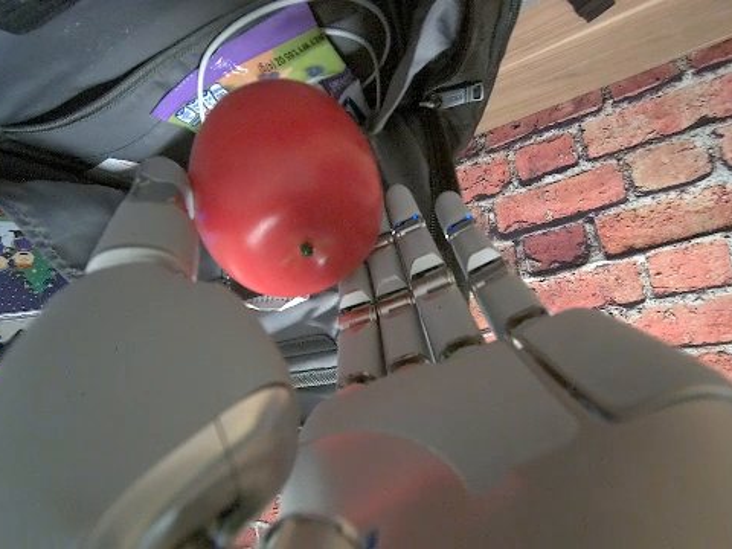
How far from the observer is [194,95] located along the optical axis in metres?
0.25

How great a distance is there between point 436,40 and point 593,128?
1.617 feet

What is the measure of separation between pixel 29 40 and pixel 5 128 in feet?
0.34

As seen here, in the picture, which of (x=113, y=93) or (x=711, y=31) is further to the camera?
(x=711, y=31)

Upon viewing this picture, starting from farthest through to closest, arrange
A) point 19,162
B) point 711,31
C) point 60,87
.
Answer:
point 711,31 → point 19,162 → point 60,87

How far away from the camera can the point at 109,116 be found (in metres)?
0.25

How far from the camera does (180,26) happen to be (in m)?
0.20

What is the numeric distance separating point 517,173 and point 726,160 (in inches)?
10.03

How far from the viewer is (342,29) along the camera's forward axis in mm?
233

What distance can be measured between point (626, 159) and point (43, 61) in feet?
2.13

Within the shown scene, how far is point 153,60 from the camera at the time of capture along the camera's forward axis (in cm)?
22.0

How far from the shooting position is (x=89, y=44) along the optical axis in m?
0.19

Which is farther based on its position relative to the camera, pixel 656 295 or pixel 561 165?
pixel 561 165

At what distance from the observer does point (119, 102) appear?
0.24m

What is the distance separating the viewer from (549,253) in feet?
1.77

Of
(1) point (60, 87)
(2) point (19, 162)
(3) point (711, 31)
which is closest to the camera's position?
(1) point (60, 87)

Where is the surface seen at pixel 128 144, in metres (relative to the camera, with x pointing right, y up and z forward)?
(-0.191, 0.096, 0.274)

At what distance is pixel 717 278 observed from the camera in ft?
1.51

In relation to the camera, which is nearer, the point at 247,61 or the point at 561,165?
the point at 247,61

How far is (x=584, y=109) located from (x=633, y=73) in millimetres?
71

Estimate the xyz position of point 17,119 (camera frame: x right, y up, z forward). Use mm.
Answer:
(-241, 98, 234)

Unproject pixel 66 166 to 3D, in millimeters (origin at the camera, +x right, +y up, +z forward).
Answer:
(-249, 82, 281)

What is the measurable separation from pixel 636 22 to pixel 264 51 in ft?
1.44
